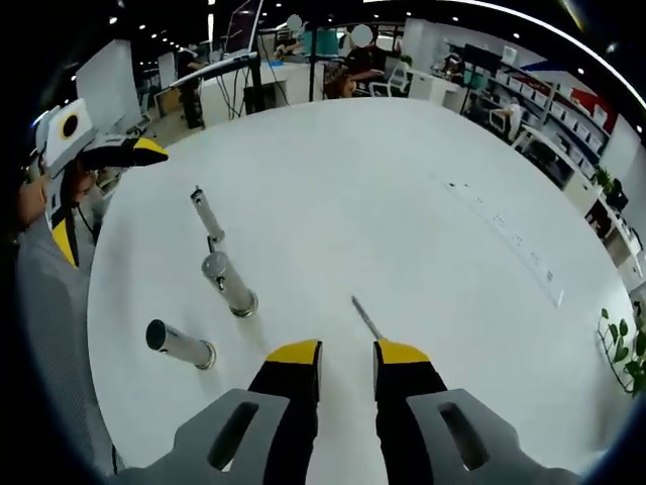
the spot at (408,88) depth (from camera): 250.4 centimetres
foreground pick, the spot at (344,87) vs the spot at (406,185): The spot at (406,185)
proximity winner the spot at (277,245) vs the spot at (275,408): The spot at (275,408)
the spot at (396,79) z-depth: 243.9 centimetres
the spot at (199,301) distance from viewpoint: 16.2 centimetres
